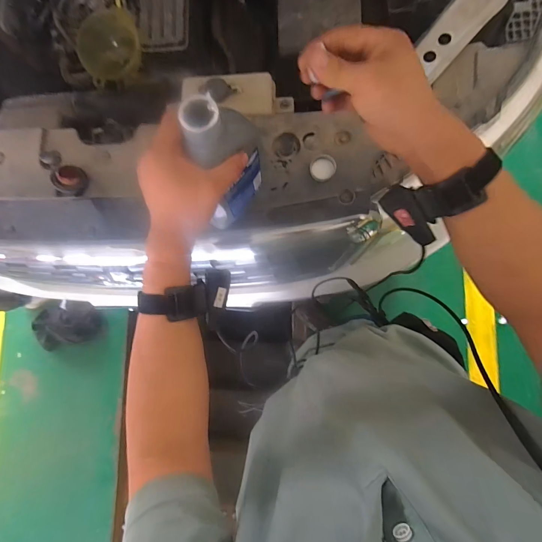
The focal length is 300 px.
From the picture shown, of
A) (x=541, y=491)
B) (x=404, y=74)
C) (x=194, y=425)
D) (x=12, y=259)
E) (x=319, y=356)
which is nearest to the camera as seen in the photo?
(x=541, y=491)

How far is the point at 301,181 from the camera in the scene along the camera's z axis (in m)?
0.49

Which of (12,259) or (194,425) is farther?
(12,259)

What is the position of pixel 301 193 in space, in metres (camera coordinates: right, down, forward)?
(0.050, -0.128, 0.491)

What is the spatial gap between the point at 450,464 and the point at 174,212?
31.6cm

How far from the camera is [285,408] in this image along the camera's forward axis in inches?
17.22

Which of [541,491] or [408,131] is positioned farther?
[408,131]

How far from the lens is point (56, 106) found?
23.17 inches

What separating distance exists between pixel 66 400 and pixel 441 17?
2070mm

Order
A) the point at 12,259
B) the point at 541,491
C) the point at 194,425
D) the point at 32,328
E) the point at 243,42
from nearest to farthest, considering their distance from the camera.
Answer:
the point at 541,491 < the point at 194,425 < the point at 12,259 < the point at 243,42 < the point at 32,328

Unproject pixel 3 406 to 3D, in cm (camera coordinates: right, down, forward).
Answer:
(-140.3, 70.9, 156.1)

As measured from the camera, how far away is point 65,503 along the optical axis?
5.102ft

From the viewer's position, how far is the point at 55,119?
23.56 inches

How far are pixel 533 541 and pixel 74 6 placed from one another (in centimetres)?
112.0

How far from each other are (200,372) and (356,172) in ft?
1.26

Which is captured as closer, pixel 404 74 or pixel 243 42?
pixel 404 74

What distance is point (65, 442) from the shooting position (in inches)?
62.11

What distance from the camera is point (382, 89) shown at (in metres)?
0.26

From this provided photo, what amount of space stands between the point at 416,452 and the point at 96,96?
75.4 centimetres

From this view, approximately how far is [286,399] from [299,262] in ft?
0.93

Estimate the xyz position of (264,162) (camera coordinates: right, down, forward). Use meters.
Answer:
(-0.011, -0.179, 0.492)

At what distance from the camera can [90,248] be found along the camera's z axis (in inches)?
20.07

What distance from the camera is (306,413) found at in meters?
0.39
